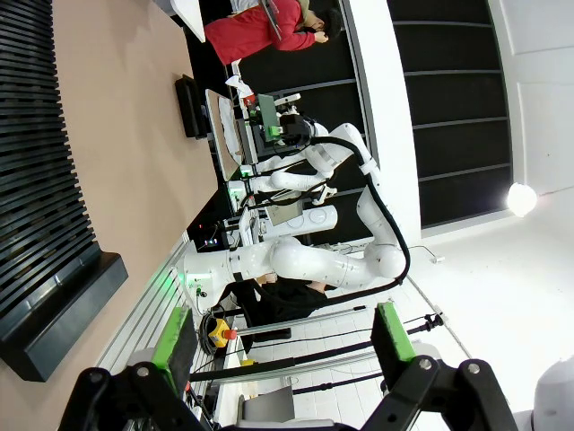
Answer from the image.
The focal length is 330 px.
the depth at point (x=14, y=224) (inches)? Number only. 7.5
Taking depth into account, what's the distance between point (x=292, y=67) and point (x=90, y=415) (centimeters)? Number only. 488.0
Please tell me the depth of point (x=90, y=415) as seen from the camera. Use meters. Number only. 0.075
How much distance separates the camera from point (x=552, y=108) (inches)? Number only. 141.2
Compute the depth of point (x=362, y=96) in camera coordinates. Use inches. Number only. 178.5
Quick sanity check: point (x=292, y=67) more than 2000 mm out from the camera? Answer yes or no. Yes
